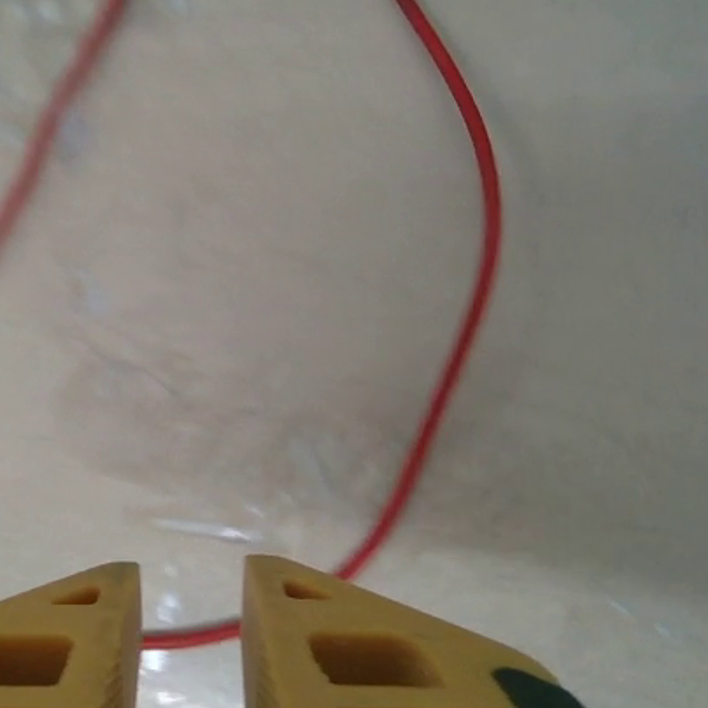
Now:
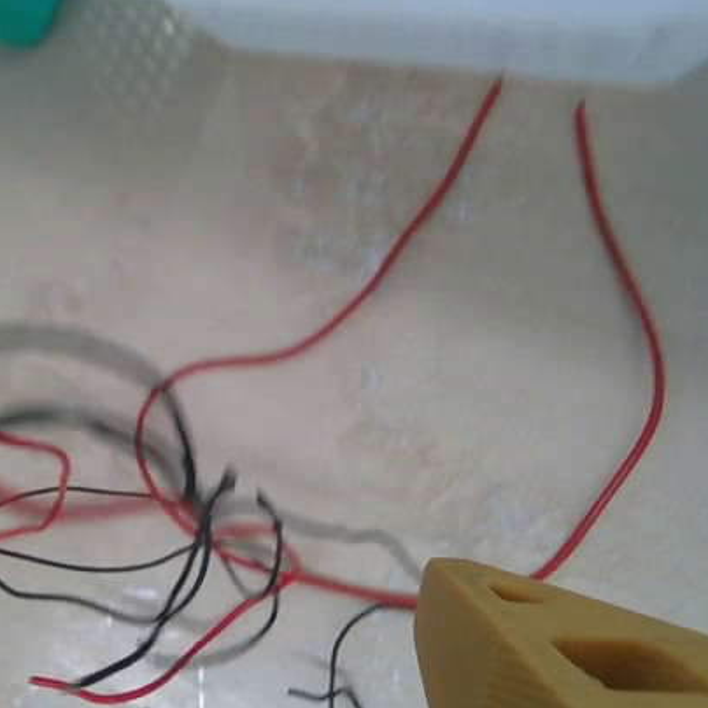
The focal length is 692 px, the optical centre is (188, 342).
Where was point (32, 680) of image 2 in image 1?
out of view
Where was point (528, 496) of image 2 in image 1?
[345, 430]
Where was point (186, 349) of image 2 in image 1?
out of view
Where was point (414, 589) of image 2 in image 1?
[208, 613]
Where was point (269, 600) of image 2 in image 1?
hidden
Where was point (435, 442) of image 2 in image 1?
[194, 372]
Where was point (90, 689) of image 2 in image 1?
out of view
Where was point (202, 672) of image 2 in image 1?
out of view
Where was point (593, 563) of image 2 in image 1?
[463, 520]
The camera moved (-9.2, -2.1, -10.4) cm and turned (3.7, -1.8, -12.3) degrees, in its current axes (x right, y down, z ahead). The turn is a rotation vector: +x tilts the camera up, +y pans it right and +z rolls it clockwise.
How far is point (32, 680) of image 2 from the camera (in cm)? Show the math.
Match in image 1: out of view, so can't triangulate
Depth by eye ≈ 30.3 cm
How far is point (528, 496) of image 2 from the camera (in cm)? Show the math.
Match in image 1: (345, 430)
Lens distortion: small
Without the rotation = (345, 430) rotated by (-3.7, 1.8, 12.3) degrees = (342, 511)
Parallax in x = 342 - 528 = -186 px
Pixels from centre = 342 - 188 = 154 px
Depth = (focal length * move right - pixels from centre * move ahead) / parallax = (692 * (-9.2) - 154 * (-10.4)) / (-186) = (-6366.4 - (-1601.6)) / (-186) = -4764.8 / (-186) = 25.6 cm
